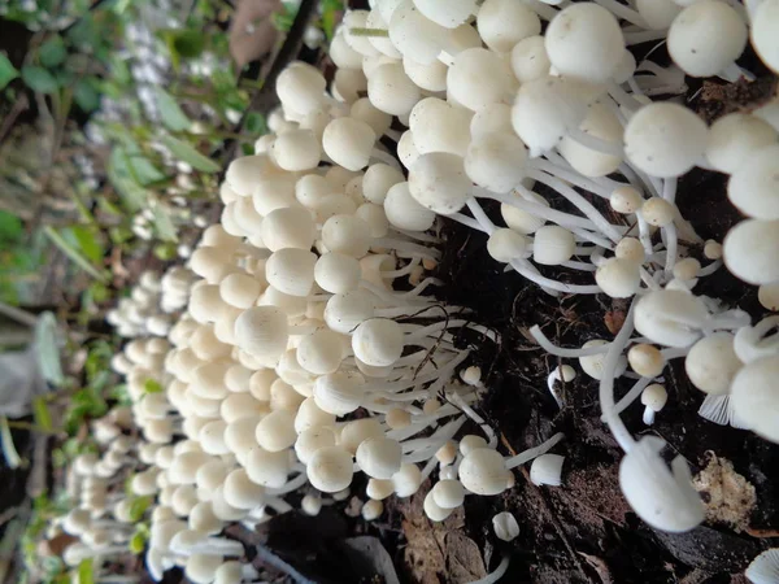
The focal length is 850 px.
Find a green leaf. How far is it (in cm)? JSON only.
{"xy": [48, 349], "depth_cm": 26.9}
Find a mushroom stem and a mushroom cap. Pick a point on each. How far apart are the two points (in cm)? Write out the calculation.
Mushroom stem: at (609, 383), depth ≈ 12.5 cm
Mushroom cap: at (660, 488), depth ≈ 11.1 cm
Difference across the image ≈ 1.3 cm
Depth difference = 12.5 - 11.1 = 1.4 cm
Total distance = sqrt(difference across the image^2 + depth difference^2) = sqrt(1.3^2 + 1.4^2) = 1.9 cm
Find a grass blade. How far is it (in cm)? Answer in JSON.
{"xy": [73, 253], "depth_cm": 26.5}
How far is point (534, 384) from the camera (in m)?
0.153
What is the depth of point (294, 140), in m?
0.150
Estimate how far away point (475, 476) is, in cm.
13.9
